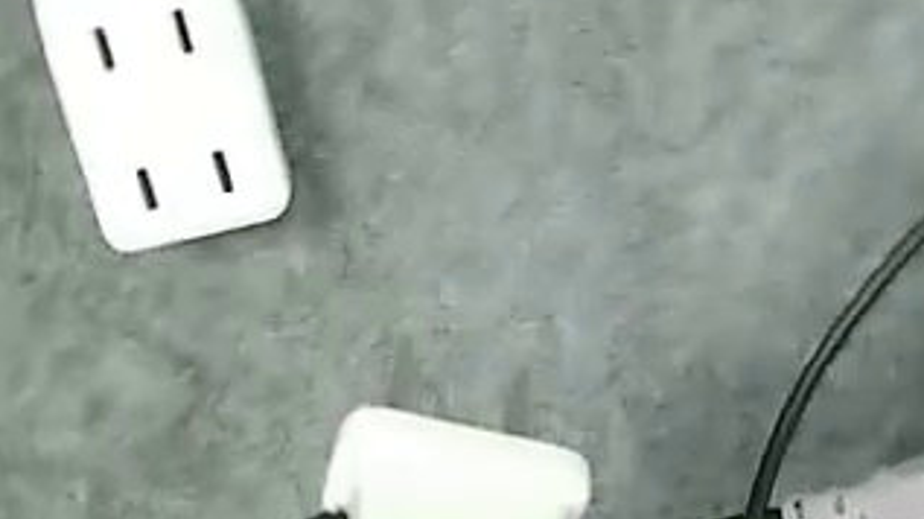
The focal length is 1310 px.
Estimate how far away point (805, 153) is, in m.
0.237
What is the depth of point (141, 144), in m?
0.202
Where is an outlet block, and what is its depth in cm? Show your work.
Pixel: (155, 71)
Edge pixels: (54, 81), (247, 23)
Apparent span = sqrt((247 - 54)^2 + (81 - 23)^2) = 202 px
True span: about 3.0 cm
Distance from the camera = focal length * true span / apparent span = 1310 * 3.0 / 202 = 19.5 cm
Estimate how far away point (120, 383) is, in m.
0.237
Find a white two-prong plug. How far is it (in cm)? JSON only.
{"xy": [456, 508], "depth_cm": 12.7}
